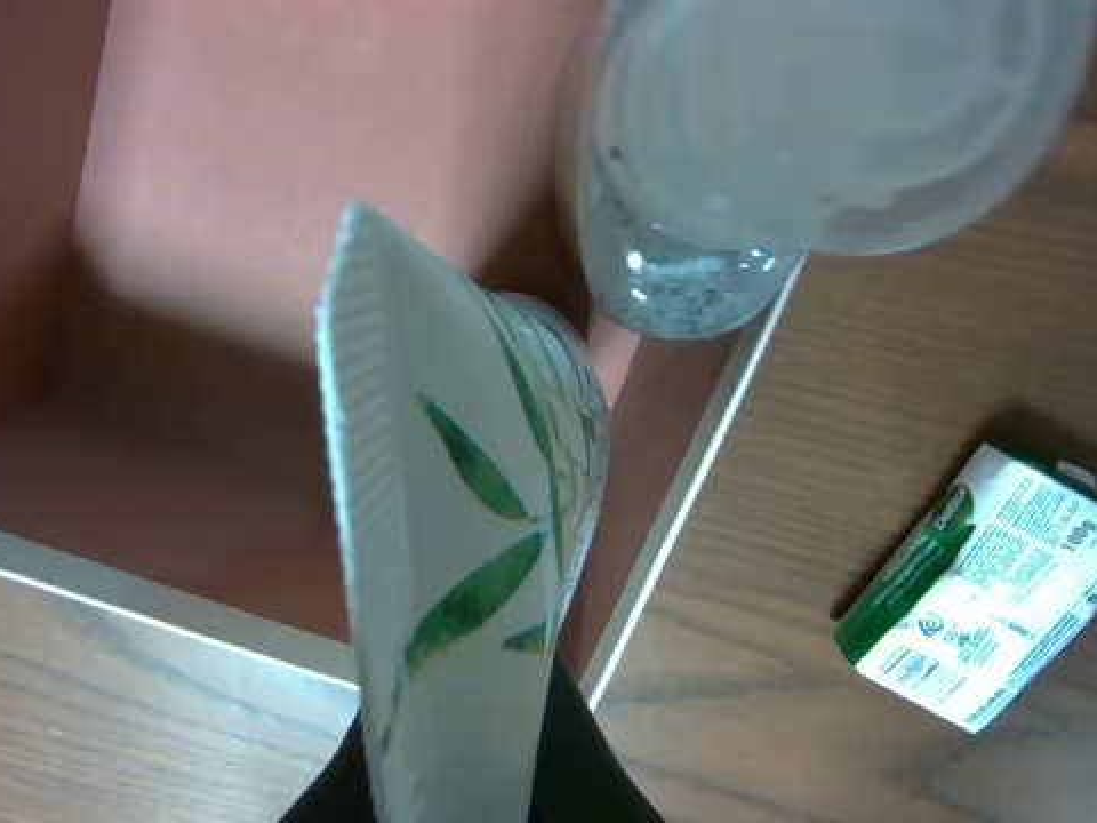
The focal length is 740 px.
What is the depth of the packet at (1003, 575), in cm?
23.0
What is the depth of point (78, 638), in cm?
28.9
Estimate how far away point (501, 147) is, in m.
0.226
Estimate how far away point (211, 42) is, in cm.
22.1
